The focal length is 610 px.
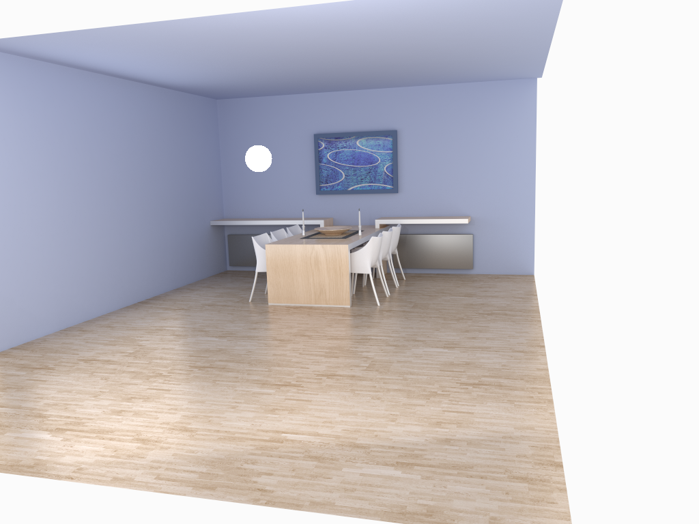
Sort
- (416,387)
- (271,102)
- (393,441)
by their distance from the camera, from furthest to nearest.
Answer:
(271,102)
(416,387)
(393,441)

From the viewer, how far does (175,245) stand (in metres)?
8.32

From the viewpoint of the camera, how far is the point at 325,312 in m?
6.69

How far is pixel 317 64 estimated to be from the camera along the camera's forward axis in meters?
6.62

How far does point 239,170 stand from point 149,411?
6.04 meters

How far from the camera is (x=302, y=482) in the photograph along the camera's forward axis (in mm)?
3026

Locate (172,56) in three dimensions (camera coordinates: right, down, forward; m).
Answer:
(-1.73, -2.01, 5.92)

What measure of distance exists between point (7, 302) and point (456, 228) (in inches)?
226

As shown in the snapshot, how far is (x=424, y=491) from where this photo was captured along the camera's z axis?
291cm

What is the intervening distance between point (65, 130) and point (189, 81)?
180 cm

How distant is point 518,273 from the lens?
862 cm

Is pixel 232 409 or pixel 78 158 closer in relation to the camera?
pixel 232 409

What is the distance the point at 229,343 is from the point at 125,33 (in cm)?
278

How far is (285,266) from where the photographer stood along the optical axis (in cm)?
702

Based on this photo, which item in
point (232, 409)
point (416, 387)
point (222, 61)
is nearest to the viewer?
point (232, 409)

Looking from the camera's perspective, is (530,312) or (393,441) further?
(530,312)

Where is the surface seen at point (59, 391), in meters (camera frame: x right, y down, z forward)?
(-2.13, 0.95, 4.43)

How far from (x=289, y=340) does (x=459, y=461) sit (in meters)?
2.67

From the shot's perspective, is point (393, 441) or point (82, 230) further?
point (82, 230)

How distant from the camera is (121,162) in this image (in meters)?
7.17

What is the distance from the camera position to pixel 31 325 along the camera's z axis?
19.3ft

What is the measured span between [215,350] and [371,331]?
4.85 ft

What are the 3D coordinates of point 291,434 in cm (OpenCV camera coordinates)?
(-35, 102, 358)
